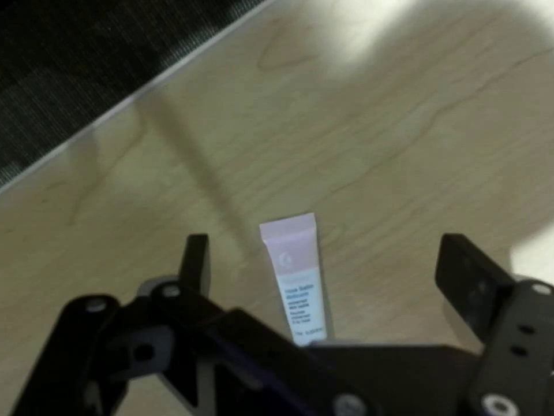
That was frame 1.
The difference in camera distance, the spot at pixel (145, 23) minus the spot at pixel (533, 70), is 0.662 m.
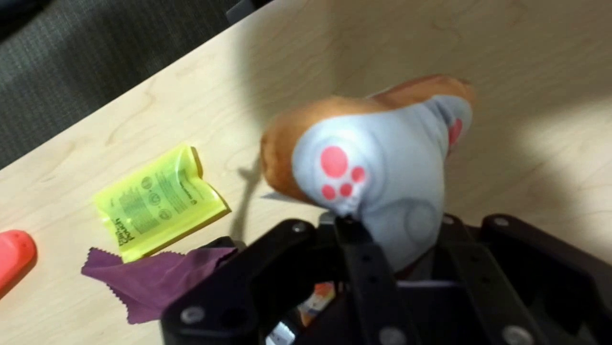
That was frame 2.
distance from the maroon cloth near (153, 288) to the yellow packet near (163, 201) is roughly 0.062 m
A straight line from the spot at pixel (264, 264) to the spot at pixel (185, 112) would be 0.208 m long.
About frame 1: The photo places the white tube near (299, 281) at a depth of 0.187 m.
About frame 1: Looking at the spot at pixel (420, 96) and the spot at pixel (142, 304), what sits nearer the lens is the spot at pixel (142, 304).
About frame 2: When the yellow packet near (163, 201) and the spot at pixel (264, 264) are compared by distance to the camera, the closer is the spot at pixel (264, 264).
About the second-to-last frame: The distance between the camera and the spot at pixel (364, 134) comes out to 0.180 m.
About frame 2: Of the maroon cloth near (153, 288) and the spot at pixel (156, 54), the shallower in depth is the maroon cloth near (153, 288).
